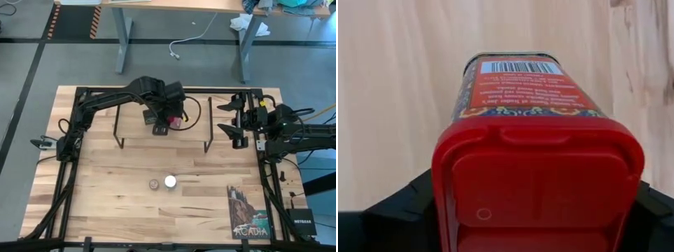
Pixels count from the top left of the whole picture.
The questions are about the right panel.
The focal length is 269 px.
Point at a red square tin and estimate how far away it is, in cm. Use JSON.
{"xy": [536, 161], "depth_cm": 5.6}
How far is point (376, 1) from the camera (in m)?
0.316
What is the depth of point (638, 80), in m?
0.299
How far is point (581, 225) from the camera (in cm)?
6.3
